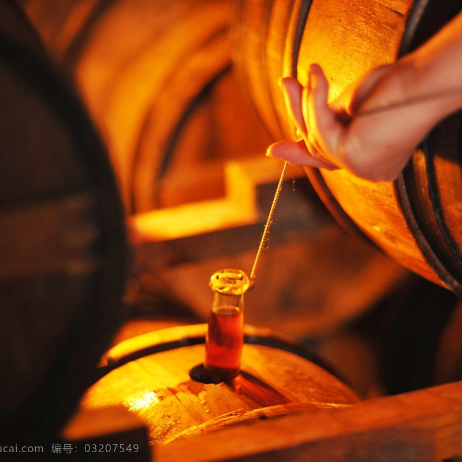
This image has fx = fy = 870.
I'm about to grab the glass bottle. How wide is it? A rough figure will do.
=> 4 centimetres
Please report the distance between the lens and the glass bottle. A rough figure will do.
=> 110 centimetres
